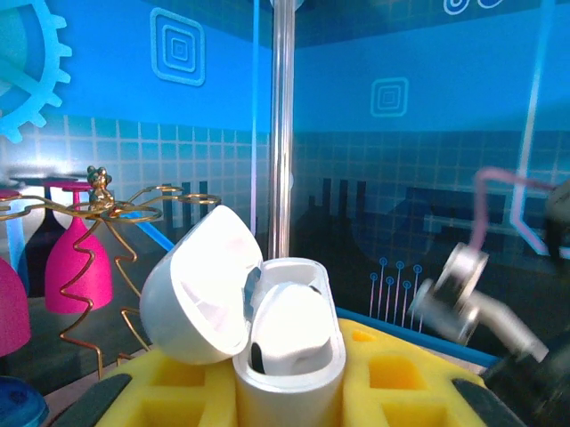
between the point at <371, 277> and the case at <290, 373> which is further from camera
The point at <371, 277>

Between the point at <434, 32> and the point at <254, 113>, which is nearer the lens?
The point at <434, 32>

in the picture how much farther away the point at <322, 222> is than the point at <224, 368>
About 767 millimeters

